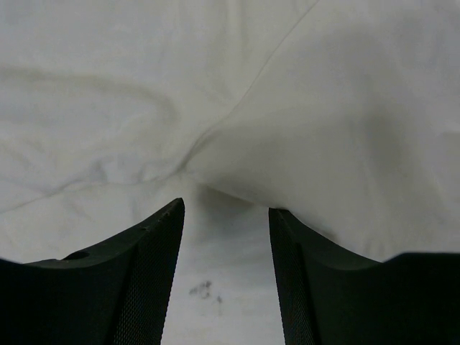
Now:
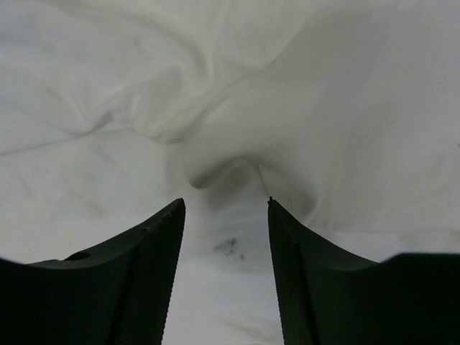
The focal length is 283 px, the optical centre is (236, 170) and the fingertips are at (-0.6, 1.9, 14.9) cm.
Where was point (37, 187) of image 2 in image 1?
[20, 242]
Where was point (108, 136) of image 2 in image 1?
[80, 192]
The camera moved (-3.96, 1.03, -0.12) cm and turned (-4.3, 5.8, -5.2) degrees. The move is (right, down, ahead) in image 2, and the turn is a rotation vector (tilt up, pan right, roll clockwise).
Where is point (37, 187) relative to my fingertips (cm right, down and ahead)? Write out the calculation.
Match in image 1: (20, 242)
Lens distortion: small
Corrected for the turn = (20, 242) rotated by (4.3, -5.8, 5.2) degrees = (-31, 203)
Parallax in x = -31 − 37 = -68 px
Pixels from centre = -31 − 236 = -267 px
Depth = (focal length × move right − pixels from centre × move ahead) ÷ parallax = (283 × (-3.96) − (-267) × (-0.12)) ÷ (-68) = (-1120.68 − 32.04) ÷ (-68) = -1152.72 ÷ (-68) = 17.0 cm
Right of the camera ≈ -12.2 cm
Down from the camera ≈ 1.0 cm
From the fingertips = (right, down, depth) − fingertips = (-12.2, 1.0, 17.0) − (-0.6, 1.9, 14.9) = (-11.6, -0.9, 2.1) cm
Between the fingers? no
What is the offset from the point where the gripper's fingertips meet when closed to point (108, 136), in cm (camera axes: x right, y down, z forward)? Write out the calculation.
Match in image 1: (80, 192)
Lens distortion: small
Corrected for the turn = (80, 192) rotated by (4.3, -5.8, 5.2) degrees = (40, 155)
Parallax in x = 40 − 108 = -68 px
Pixels from centre = 40 − 236 = -196 px
Depth = (focal length × move right − pixels from centre × move ahead) ÷ parallax = (283 × (-3.96) − (-196) × (-0.12)) ÷ (-68) = (-1120.68 − 23.52) ÷ (-68) = -1144.2 ÷ (-68) = 16.8 cm
Right of the camera = (x − centre x) × depth ÷ focal length = (108 − 236) × 16.8 ÷ 283 = -7.6 cm
Down from the camera = (y − centre y) × depth ÷ focal length = (136 − 170) × 16.8 ÷ 283 = -2.0 cm
From the fingertips = (right, down, depth) − fingertips = (-7.6, -2.0, 16.8) − (-0.6, 1.9, 14.9) = (-7.0, -3.9, 1.9) cm
Between the fingers? no
